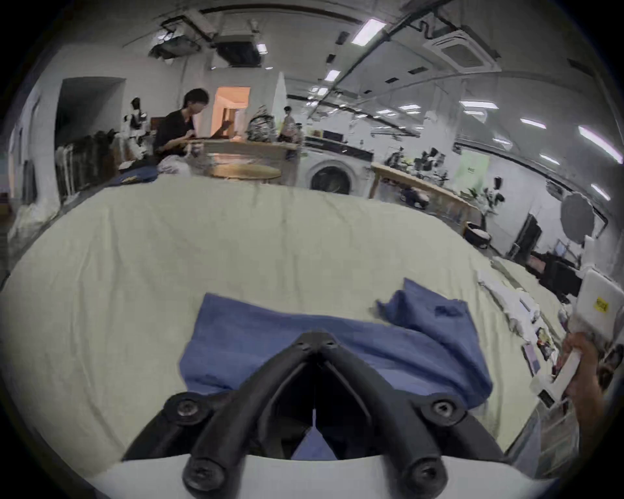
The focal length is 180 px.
Compared with pixel (431, 300), pixel (312, 147) is farther from the lens by 90.0 centimeters.
As for pixel (218, 376) and pixel (349, 314), the farther away is pixel (349, 314).
The distance from the camera to pixel (342, 206) is 75.6 centimeters.
The picture puts pixel (474, 275) at a depth of 51.5 centimeters.
In the real scene, pixel (312, 147) and pixel (218, 376) are separated by 144.1 centimeters, point to point.
The z-distance from the camera to pixel (283, 188) is 82.9 centimeters.
